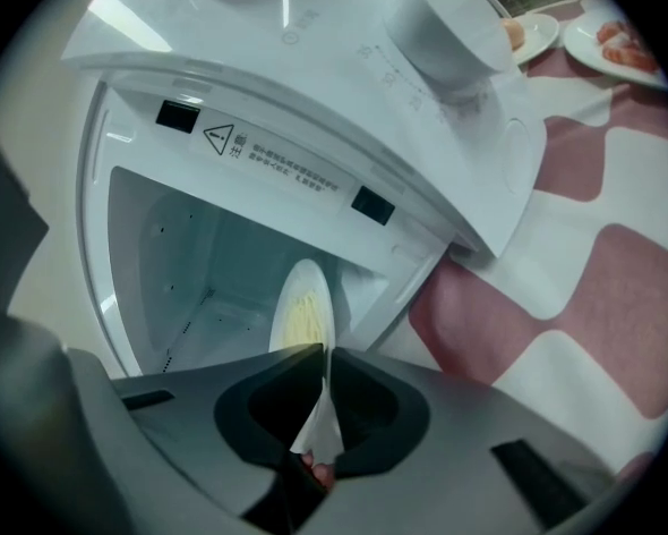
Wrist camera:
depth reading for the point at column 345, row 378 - 86 millimetres
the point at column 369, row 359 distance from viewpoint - 86 millimetres
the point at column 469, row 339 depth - 83 millimetres
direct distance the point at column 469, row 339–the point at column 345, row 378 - 75 millimetres
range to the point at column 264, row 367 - 70 millimetres
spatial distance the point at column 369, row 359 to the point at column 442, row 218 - 79 millimetres
